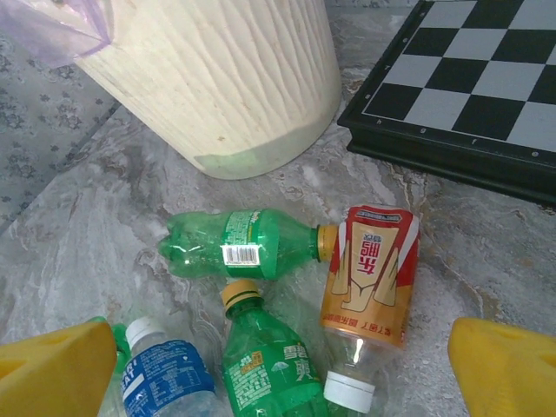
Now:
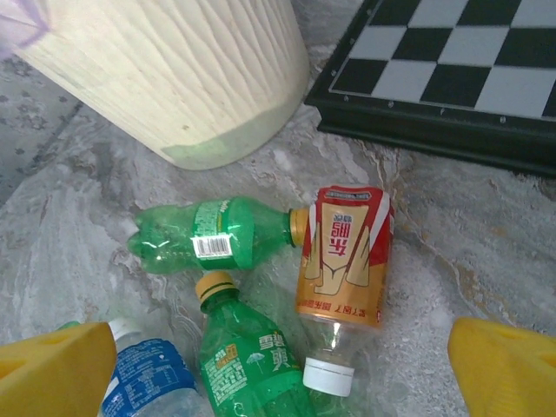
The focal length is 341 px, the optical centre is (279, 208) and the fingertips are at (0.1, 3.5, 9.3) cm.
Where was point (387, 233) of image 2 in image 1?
[415, 256]
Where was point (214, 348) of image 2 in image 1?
[239, 354]
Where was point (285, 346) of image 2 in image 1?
[307, 357]
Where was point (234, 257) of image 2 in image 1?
[261, 267]
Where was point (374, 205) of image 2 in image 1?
[404, 228]
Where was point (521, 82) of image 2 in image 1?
[555, 119]
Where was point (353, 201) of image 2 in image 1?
[383, 222]
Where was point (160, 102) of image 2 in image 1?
[201, 114]
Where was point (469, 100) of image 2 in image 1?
[501, 132]
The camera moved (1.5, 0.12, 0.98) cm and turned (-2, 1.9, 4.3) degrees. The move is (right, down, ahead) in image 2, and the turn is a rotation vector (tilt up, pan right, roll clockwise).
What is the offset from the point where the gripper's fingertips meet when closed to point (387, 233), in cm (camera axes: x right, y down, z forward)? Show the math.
Same point in image 1: (415, 256)
Lens distortion: small
With the camera's turn undone = (415, 256) rotated by (2, -1.9, -4.3) degrees = (404, 234)
Shift in x = 404 - 387 = 17 px
Pixels from centre = 404 - 279 = 125 px
Depth = (focal length × move right - pixels from centre × move ahead) / shift = (341 × 1.5 - 125 × 0.98) / 17 = (511.5 - 122.5) / 17 = 389 / 17 = 22.9 cm
Right of the camera = (x - centre x) × depth / focal length = (387 - 279) × 22.9 / 341 = 7.3 cm
Down from the camera = (y - centre y) × depth / focal length = (233 - 208) × 22.9 / 341 = 1.7 cm
From the fingertips = (right, down, depth) - fingertips = (7.3, 1.7, 22.9) - (0.1, 3.5, 9.3) = (7.2, -1.8, 13.6) cm
Would closing now pinch that exact spot? no
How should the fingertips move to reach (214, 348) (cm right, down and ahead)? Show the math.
Same point in image 1: (239, 354)
Lens distortion: small
With the camera's turn undone = (239, 354) rotated by (2, -1.9, -4.3) degrees = (239, 344)
Shift in x = 239 - 214 = 25 px
Pixels from centre = 239 - 279 = -40 px
Depth = (focal length × move right - pixels from centre × move ahead) / shift = (341 × 1.5 - (-40) × 0.98) / 25 = (511.5 - (-39.2)) / 25 = 550.7 / 25 = 22.0 cm
Right of the camera = (x - centre x) × depth / focal length = (214 - 279) × 22.0 / 341 = -4.2 cm
Down from the camera = (y - centre y) × depth / focal length = (348 - 208) × 22.0 / 341 = 9.0 cm
From the fingertips = (right, down, depth) - fingertips = (-4.2, 9.0, 22.0) - (0.1, 3.5, 9.3) = (-4.3, 5.5, 12.7) cm
Would closing now pinch that exact spot? no
